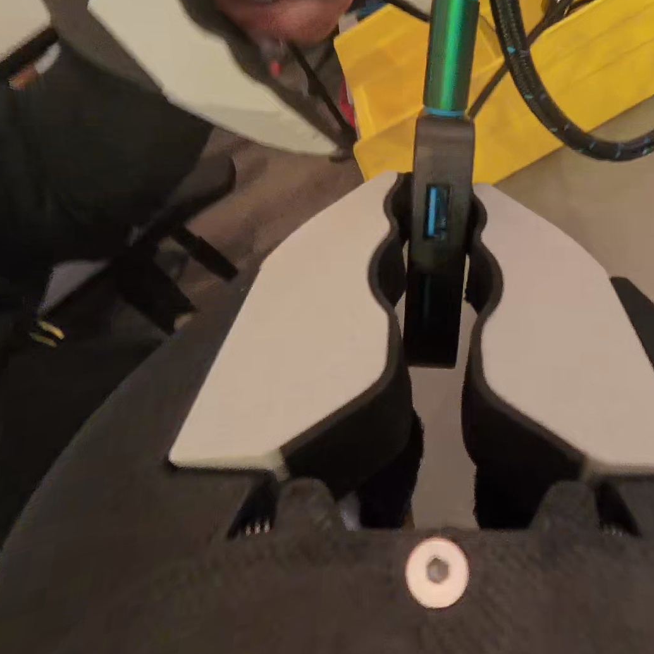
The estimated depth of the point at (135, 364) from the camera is 384 mm.
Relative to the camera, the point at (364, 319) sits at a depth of 85 mm.
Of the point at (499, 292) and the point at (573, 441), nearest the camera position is the point at (573, 441).
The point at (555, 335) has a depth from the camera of 77 mm.
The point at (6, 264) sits 420 mm from the camera.
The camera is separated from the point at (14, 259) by 420 mm.
